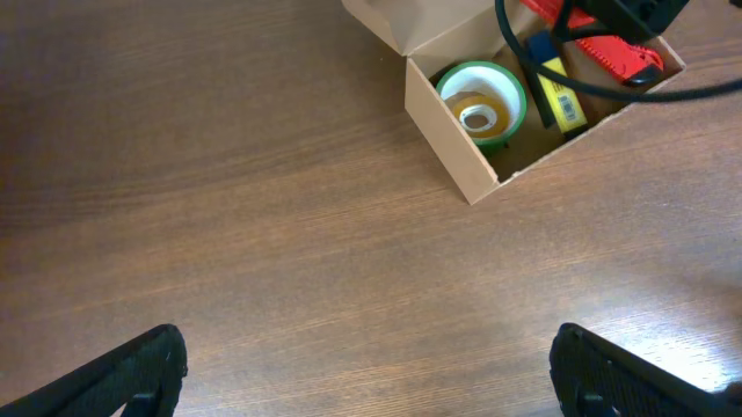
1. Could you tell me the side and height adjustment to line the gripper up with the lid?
0.032 meters right; 0.075 meters up
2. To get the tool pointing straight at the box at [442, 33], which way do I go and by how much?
0.062 meters right; 0.066 meters up
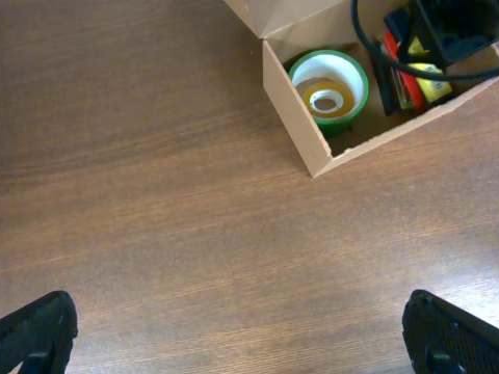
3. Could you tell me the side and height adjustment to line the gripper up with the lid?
0.023 meters right; 0.080 meters up
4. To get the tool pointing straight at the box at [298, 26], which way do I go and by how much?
0.060 meters right; 0.069 meters up
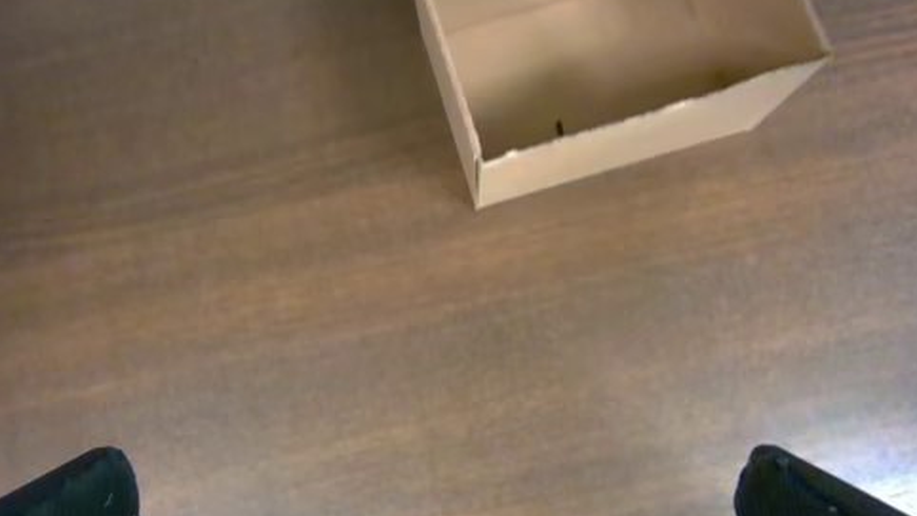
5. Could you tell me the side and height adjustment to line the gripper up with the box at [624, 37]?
0.126 meters right; 0.022 meters up
